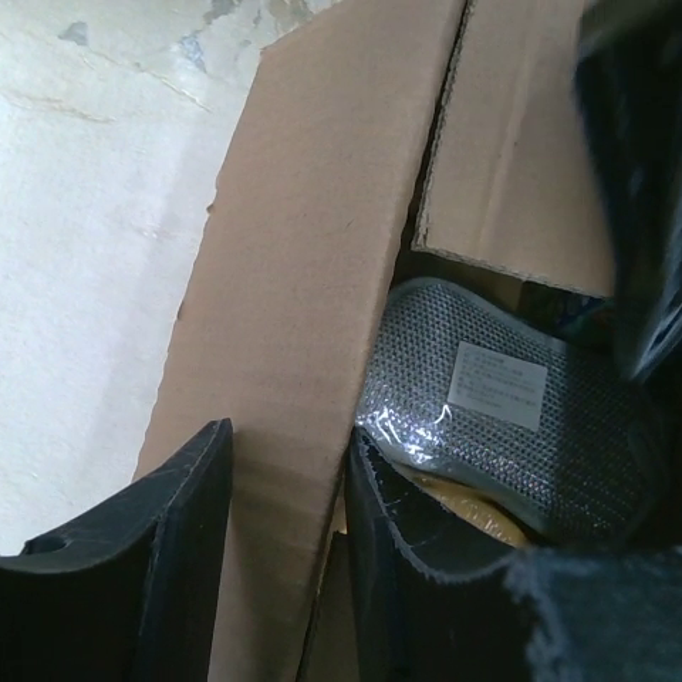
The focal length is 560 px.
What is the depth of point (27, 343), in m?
0.299
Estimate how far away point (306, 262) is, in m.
0.152
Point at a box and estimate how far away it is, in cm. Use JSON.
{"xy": [397, 114], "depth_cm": 14.5}
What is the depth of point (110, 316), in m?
0.307
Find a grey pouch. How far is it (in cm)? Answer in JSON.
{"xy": [475, 398], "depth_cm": 24.5}
